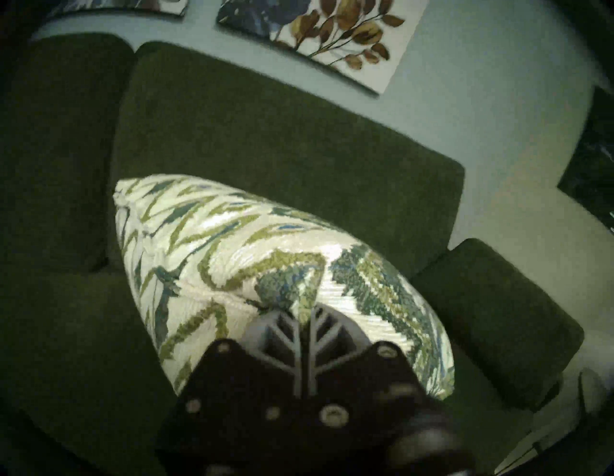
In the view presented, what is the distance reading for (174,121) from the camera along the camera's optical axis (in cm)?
38.2

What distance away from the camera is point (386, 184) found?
58.8cm

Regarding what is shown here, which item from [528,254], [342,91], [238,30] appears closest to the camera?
[238,30]

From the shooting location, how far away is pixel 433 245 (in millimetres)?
724

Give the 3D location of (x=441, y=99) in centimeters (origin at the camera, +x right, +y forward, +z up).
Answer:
(59.0, 91.6, 60.0)

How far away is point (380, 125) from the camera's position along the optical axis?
0.580 metres

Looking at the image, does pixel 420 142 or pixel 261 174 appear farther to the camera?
pixel 420 142

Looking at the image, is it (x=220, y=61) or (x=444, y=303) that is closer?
(x=220, y=61)

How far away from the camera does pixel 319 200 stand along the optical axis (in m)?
0.520

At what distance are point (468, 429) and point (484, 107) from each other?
1339 millimetres

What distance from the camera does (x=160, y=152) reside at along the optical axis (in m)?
0.387

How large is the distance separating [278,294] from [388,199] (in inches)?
21.87

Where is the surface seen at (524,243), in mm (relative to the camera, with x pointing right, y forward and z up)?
(1364, 1253, -41)

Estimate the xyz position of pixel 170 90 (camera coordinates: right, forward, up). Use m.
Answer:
(-0.240, 0.366, 0.260)

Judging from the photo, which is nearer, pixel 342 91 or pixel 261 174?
pixel 261 174

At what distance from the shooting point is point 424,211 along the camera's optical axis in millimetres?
670

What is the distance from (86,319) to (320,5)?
37.53 inches

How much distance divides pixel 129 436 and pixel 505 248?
1.913 m

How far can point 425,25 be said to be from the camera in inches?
27.57

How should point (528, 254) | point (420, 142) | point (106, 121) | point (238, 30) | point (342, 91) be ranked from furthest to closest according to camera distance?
point (528, 254) → point (420, 142) → point (342, 91) → point (238, 30) → point (106, 121)

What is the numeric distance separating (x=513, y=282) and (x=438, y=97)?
2.648 feet

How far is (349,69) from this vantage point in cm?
73.1

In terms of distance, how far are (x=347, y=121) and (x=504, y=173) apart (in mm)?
1486
